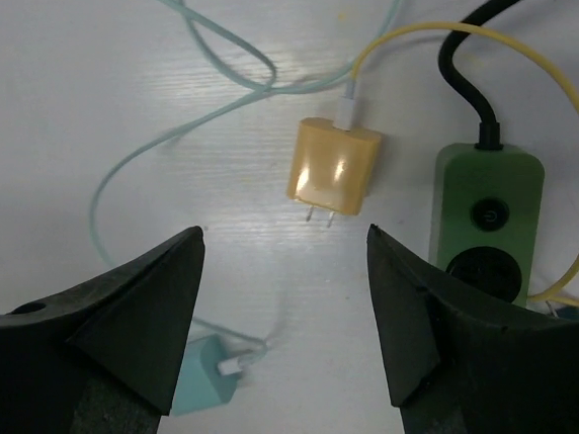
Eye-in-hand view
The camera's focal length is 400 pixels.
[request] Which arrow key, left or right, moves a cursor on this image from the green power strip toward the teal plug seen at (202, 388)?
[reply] left
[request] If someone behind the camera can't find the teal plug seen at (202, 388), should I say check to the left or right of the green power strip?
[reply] left
